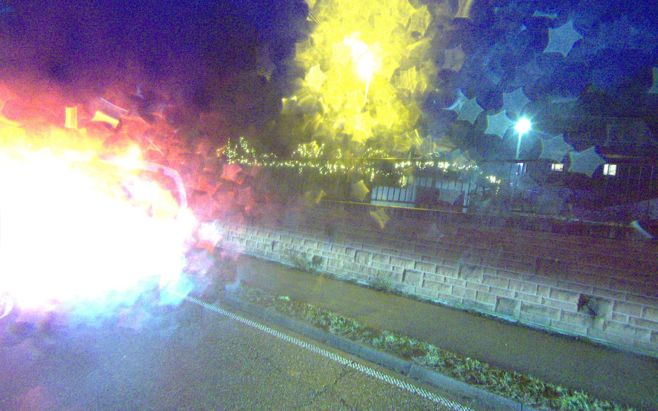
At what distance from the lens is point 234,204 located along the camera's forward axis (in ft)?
31.4

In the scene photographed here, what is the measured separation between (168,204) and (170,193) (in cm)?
19

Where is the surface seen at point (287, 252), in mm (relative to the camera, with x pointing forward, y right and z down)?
(8406, -1082, 914)

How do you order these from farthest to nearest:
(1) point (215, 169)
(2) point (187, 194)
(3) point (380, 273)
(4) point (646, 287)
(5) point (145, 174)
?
(1) point (215, 169) > (3) point (380, 273) > (4) point (646, 287) > (2) point (187, 194) > (5) point (145, 174)

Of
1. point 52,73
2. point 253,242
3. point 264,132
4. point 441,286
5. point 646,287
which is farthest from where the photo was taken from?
point 264,132

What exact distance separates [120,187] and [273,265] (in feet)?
16.6

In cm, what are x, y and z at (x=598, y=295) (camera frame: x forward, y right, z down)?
(517, 410, 119)

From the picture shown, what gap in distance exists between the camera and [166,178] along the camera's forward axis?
14.1 ft

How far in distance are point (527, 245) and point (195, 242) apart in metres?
5.28

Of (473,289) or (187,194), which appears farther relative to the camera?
(473,289)

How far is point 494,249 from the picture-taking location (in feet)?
19.7

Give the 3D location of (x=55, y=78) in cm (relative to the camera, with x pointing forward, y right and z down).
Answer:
(320, -260, -124)

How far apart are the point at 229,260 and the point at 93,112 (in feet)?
20.5

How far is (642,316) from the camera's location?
4.89 m

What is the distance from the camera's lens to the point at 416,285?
21.6 feet

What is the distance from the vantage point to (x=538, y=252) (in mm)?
5614

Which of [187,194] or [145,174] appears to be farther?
[187,194]

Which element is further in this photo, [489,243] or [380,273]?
[380,273]

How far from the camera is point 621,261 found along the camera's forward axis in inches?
200

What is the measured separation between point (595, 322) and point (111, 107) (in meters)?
7.01

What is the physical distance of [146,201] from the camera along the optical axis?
12.9 feet

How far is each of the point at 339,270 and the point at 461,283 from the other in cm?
257

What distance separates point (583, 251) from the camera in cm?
534
